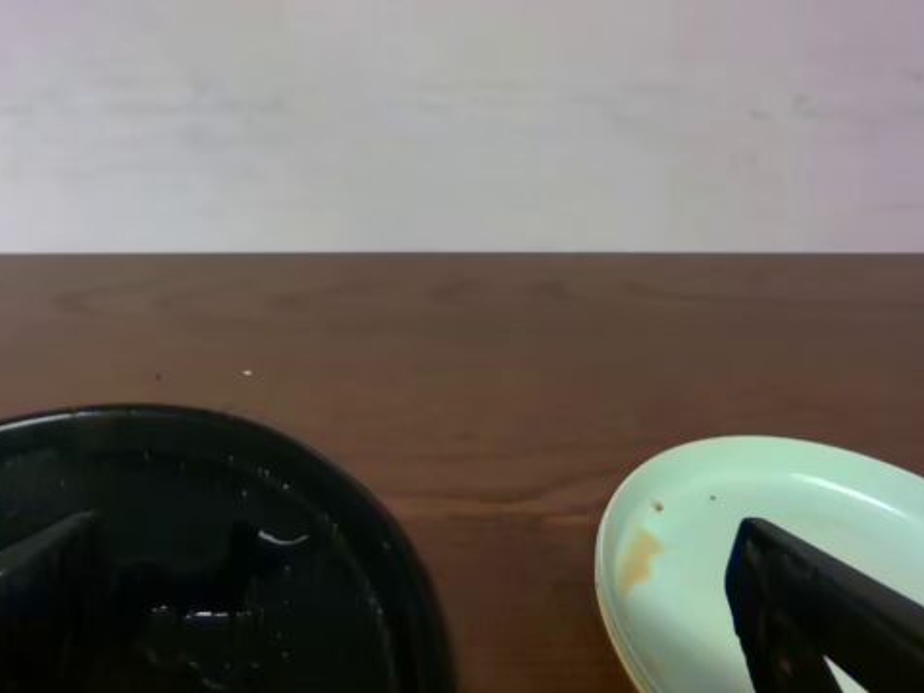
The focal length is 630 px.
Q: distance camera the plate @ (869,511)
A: The plate @ (869,511) is at a depth of 301 mm.
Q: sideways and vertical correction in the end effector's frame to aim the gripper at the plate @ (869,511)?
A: To center the plate @ (869,511) on the tool axis, the gripper moves 222 mm to the right and 128 mm down.
